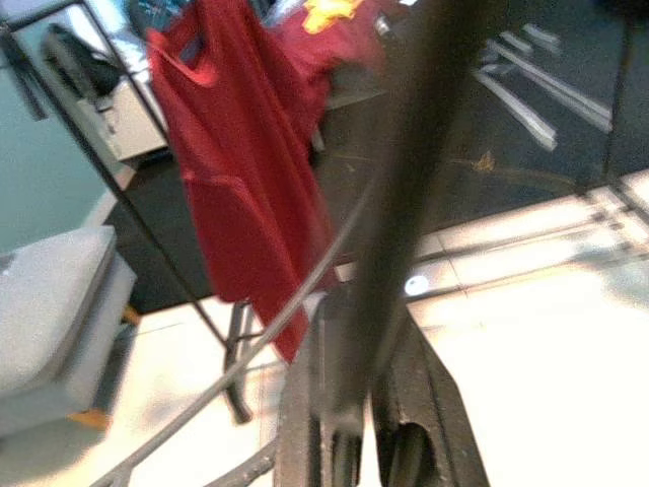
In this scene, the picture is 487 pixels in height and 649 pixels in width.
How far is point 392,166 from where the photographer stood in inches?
2.51

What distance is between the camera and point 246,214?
60.4 centimetres

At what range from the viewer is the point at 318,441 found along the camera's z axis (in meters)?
0.069

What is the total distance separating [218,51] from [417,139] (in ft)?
1.804

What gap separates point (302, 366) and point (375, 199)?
0.118 feet

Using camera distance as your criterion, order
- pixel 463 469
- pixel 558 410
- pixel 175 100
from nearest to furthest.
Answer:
1. pixel 463 469
2. pixel 175 100
3. pixel 558 410

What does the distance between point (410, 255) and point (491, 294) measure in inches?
40.42

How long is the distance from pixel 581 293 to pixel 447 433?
1.055 meters

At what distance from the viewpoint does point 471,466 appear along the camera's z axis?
6.4 centimetres

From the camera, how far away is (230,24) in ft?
1.772

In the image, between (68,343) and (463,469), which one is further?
(68,343)

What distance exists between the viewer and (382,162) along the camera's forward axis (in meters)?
0.065

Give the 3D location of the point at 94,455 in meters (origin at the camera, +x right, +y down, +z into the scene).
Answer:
(-0.544, 0.516, 0.964)

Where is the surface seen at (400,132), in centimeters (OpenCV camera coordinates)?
(1.1, -1.5, 6.1)

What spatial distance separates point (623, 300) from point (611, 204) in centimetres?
34.0

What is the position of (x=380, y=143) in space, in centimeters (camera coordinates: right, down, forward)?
(0.9, -1.4, 6.5)

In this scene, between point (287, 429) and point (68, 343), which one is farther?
point (68, 343)

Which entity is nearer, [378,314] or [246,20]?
[378,314]

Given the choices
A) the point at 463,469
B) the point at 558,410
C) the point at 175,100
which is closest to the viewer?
the point at 463,469

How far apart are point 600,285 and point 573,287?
2.23 inches

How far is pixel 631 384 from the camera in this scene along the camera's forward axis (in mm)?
782

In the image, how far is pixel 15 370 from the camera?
80.9cm

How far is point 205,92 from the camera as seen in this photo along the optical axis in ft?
1.752
